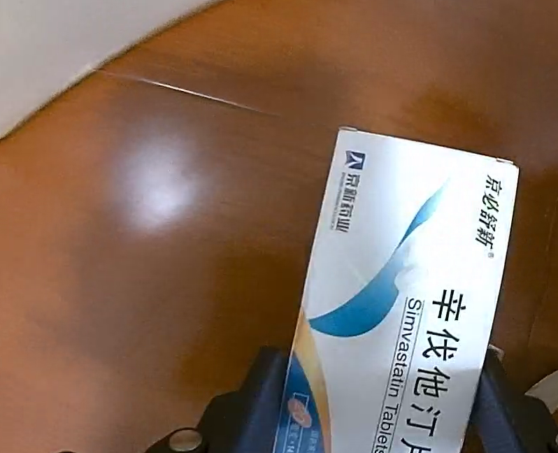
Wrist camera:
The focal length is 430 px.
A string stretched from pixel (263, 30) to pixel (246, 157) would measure 5 cm.
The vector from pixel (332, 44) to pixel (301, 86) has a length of 2 cm.
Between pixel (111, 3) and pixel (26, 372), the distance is 12 cm.
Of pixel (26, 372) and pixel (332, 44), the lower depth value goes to pixel (26, 372).
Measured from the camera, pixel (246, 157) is 14 cm away.
